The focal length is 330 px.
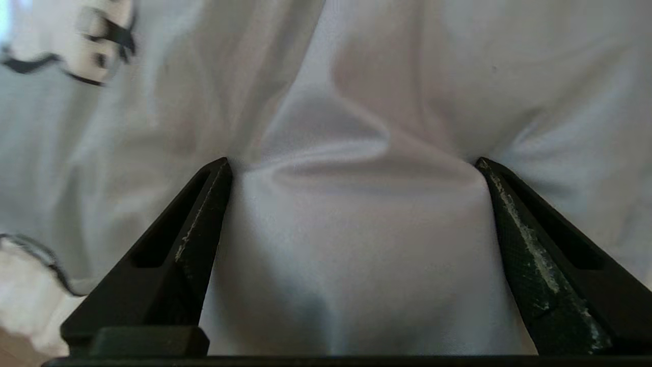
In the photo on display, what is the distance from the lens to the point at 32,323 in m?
0.245

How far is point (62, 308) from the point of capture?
233 mm
